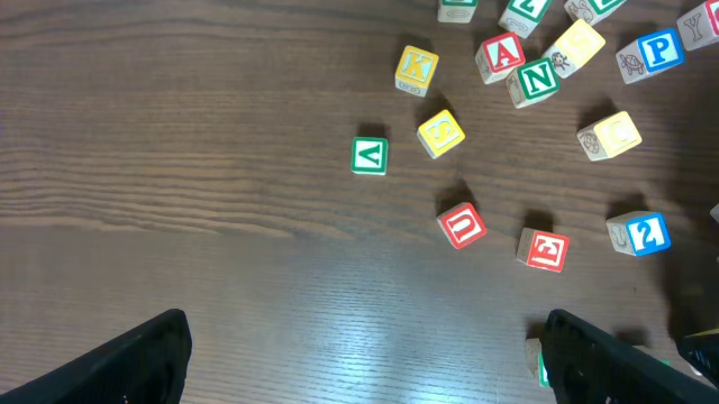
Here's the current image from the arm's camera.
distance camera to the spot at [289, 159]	356 mm.
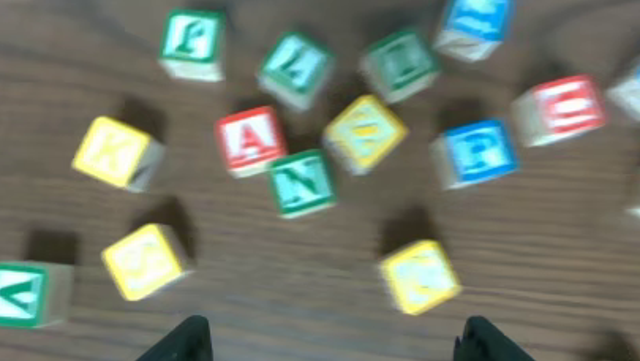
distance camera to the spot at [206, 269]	297 mm.
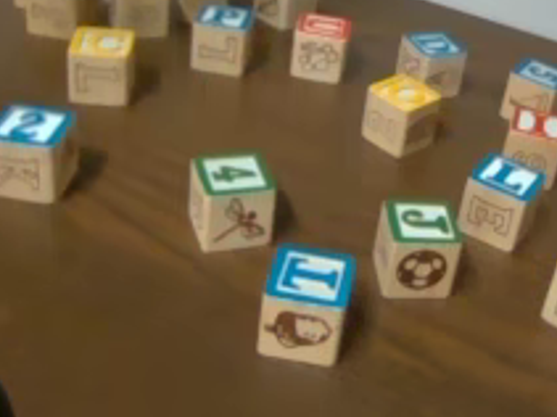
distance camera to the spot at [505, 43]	591 mm.
